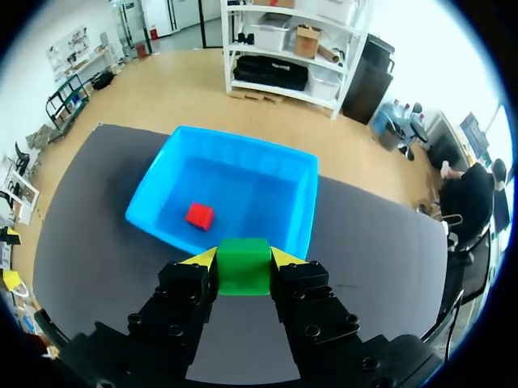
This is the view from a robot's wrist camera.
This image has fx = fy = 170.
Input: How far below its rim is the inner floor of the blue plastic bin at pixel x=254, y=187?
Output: 2.8 inches
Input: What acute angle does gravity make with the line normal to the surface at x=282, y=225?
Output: 2°
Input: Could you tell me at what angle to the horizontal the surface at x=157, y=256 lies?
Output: 0°
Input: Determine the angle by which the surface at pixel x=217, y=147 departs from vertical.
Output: 5°
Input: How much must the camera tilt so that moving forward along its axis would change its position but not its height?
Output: 64°
